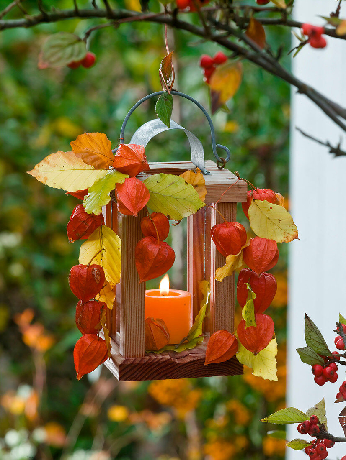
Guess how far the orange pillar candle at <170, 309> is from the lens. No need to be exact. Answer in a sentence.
From where the picture was taken, the orange pillar candle at <170, 309> is about 86 cm away.
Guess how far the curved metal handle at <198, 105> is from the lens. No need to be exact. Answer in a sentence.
From where the picture was taken, the curved metal handle at <198, 105> is about 85 cm away.
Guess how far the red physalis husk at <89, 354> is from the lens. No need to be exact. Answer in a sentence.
From where the picture was taken, the red physalis husk at <89, 354> is about 78 cm away.
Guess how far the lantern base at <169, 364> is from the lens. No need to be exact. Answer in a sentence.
From where the picture was taken, the lantern base at <169, 364> is about 82 cm away.
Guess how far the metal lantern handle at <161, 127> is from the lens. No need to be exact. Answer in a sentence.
From where the picture was taken, the metal lantern handle at <161, 127> is about 83 cm away.
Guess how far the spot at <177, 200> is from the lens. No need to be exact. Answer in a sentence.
From where the picture was taken, the spot at <177, 200> is about 76 cm away.
